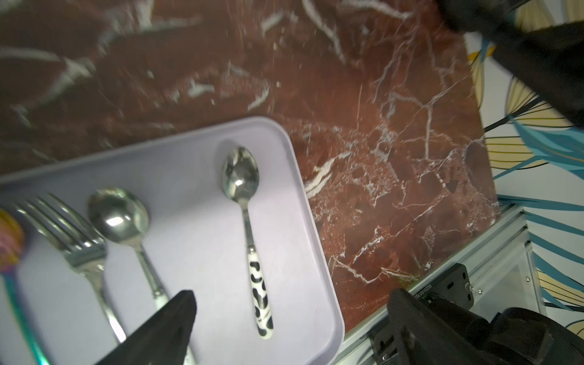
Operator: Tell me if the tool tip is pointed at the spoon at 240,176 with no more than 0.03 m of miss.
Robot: nope
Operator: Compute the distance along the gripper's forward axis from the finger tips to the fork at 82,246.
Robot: 6.4 cm
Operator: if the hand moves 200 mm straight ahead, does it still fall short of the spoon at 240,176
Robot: nope
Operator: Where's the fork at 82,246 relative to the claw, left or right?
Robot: left
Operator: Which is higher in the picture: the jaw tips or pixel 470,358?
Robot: the jaw tips
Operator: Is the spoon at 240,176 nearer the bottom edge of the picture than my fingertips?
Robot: nope
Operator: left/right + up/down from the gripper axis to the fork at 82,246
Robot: left: 17.0 cm / down: 3.1 cm
